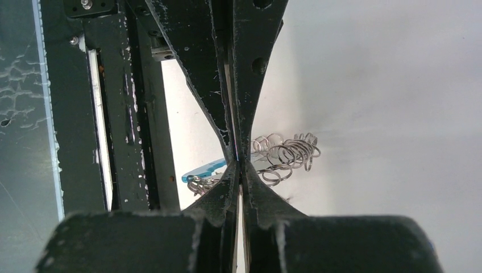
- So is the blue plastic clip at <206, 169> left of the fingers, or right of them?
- Looks like left.
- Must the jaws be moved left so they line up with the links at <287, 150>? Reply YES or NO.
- NO
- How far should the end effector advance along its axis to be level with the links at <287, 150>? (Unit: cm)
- Close to 10.9 cm.
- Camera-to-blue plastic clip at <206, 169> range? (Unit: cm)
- It's about 31.8 cm away.
